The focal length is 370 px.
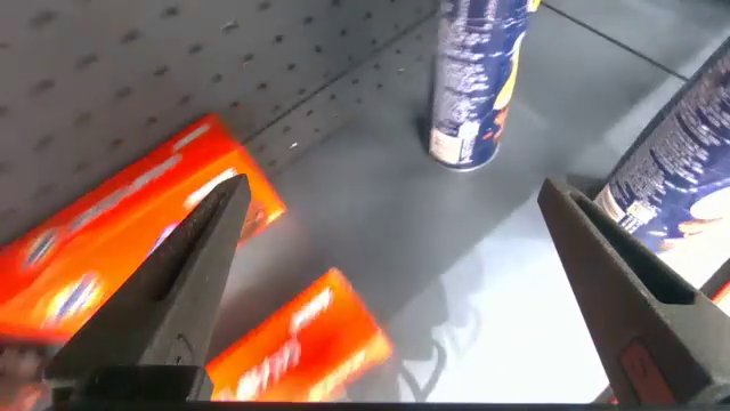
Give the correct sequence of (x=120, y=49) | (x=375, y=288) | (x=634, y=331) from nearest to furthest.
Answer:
1. (x=634, y=331)
2. (x=120, y=49)
3. (x=375, y=288)

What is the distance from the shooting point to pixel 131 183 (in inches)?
9.29

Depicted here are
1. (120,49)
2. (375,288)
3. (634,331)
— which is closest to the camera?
(634,331)

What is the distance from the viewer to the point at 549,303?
0.892 ft

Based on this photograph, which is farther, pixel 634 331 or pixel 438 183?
pixel 438 183

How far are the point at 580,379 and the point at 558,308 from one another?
46 mm

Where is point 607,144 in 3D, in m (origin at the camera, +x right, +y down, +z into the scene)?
(0.205, -0.053, 0.327)

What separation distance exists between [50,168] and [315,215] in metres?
0.178

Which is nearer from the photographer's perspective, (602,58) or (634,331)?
(634,331)

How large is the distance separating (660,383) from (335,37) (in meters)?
0.280

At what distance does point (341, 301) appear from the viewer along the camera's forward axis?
185 mm

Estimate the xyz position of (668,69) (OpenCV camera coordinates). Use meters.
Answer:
(0.281, -0.129, 0.358)

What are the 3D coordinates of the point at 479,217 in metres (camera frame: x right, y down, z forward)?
(0.090, 0.008, 0.308)

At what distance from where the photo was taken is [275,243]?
31.8cm

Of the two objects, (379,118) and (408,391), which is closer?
(408,391)

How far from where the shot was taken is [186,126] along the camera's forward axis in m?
0.258

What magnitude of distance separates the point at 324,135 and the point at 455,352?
8.48 inches

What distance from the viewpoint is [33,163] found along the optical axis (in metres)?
0.212

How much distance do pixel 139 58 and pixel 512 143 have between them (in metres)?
0.286

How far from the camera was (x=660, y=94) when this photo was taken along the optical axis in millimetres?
346

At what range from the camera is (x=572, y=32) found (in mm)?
394

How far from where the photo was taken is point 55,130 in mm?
208

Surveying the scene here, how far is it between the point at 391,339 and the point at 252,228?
14.4 cm
